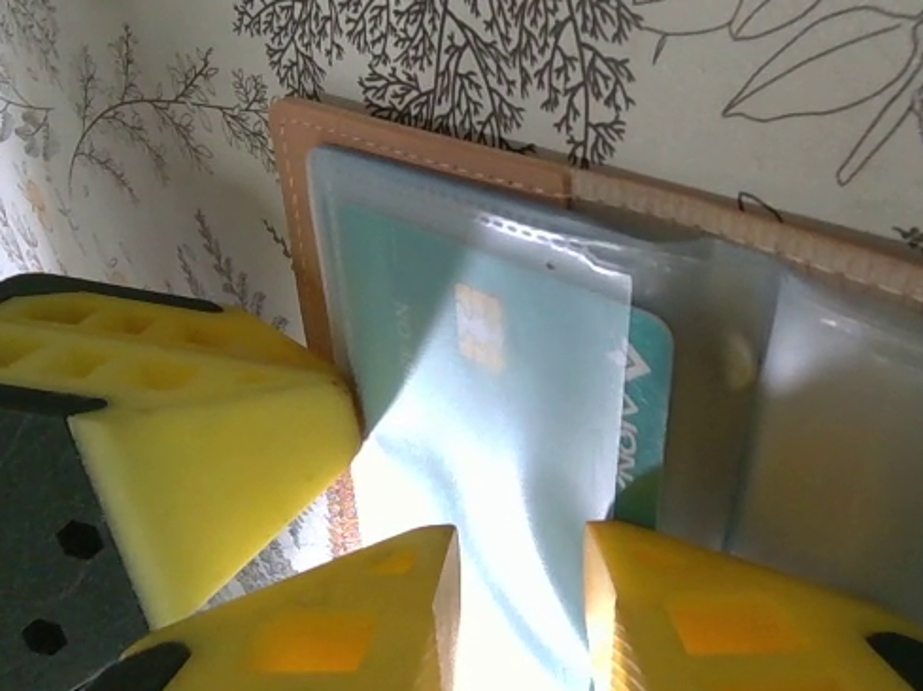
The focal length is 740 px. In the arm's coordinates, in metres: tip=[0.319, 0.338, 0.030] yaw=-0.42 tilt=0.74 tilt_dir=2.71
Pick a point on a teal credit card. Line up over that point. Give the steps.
Teal credit card: at (646, 391)
Where the gripper would land: (562, 525)
Gap right in the picture ≈ 0.011 m
Gap up in the picture ≈ 0.026 m
Picture right, in the arm's axes = (cos(yaw), sin(yaw)) = (cos(-0.42), sin(-0.42)) = (0.913, -0.408)
Picture up, in the arm's axes = (-sin(yaw), cos(yaw)) = (0.408, 0.913)
Move = gap right × picture right + gap up × picture up = 0.011 × (0.913, -0.408) + 0.026 × (0.408, 0.913) = (0.021, 0.019) m
Target = tip + move = (0.319, 0.338) + (0.021, 0.019) = (0.340, 0.357) m
Length of the move = √(0.021² + 0.019²) = 0.028 m
Lined up before the move (within 0.02 m)? 0.028 ≥ 0.02, so no
